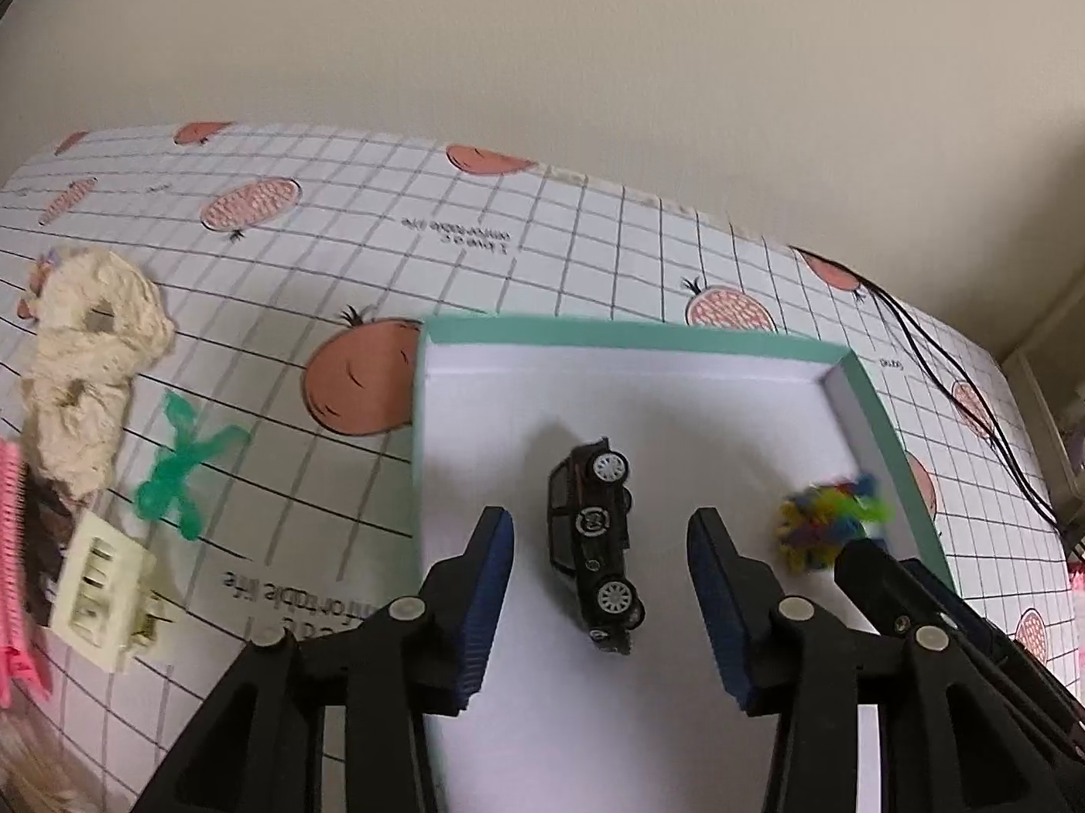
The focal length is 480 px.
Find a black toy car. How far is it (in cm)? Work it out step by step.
Location: (596, 548)
Edges: (548, 554), (629, 545)
Size in pixels = √((629 − 548)² + (554 − 545)²) = 81 px
Physical size ≈ 2.6 cm
Depth = focal length × physical size ÷ size in pixels = 480 × 2.6 ÷ 81 = 15.4 cm
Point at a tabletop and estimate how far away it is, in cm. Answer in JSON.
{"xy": [522, 254], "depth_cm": 26.1}
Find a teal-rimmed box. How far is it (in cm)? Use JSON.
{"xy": [638, 336], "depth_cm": 21.3}
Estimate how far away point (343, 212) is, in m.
0.246
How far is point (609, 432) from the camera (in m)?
0.204
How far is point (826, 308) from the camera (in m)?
0.323
